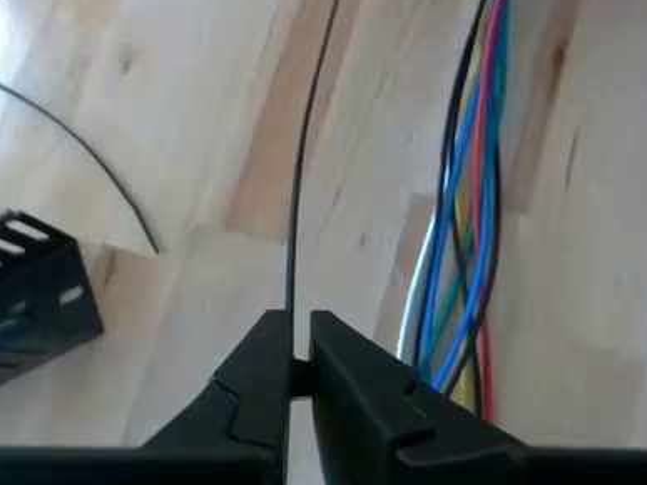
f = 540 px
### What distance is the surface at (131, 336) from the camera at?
Maybe 23 centimetres.

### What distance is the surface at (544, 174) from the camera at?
Maybe 22 centimetres.

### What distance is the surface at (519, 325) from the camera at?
Maybe 21 centimetres.

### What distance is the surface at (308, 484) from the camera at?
Maybe 20 centimetres.

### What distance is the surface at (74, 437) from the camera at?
Maybe 22 centimetres.

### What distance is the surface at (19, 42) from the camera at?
Maybe 29 centimetres.

